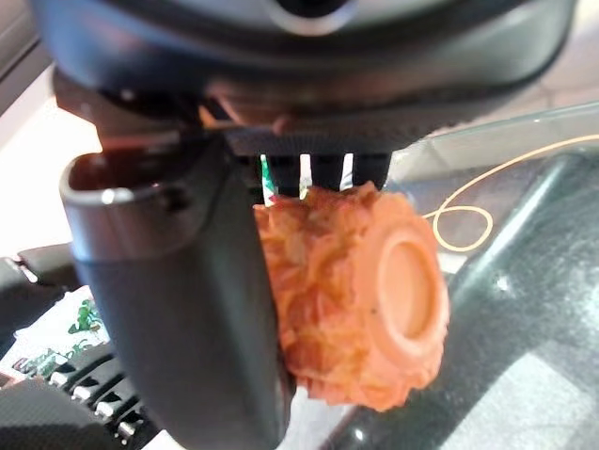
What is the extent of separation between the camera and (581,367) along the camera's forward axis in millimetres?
155

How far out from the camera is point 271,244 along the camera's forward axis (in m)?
0.086

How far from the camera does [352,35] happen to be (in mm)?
45

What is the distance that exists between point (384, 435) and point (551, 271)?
174mm

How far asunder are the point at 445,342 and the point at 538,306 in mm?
69

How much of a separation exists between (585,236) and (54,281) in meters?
0.310

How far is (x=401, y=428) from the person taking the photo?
0.687ft

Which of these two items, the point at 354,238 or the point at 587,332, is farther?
the point at 587,332

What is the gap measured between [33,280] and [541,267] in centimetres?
29.6

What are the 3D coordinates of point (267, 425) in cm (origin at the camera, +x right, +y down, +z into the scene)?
(-0.8, 4.9, 6.8)

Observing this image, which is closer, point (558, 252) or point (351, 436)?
point (558, 252)

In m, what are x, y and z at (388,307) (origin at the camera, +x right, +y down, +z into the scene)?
(0.024, 0.023, 0.077)

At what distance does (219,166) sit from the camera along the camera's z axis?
0.053 meters

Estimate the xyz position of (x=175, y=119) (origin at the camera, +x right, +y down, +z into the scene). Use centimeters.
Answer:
(-2.2, -1.9, 5.0)

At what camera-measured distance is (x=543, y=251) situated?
0.704 feet

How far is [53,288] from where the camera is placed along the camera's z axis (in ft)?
0.350

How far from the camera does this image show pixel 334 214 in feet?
0.288

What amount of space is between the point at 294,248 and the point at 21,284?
102 millimetres

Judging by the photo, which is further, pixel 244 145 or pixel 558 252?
pixel 558 252

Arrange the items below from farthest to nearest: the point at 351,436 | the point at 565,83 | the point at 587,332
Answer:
the point at 565,83, the point at 351,436, the point at 587,332

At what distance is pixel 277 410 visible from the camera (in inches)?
2.82

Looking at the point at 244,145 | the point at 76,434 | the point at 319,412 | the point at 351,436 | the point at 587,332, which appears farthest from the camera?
the point at 319,412

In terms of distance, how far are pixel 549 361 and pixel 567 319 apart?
30 mm
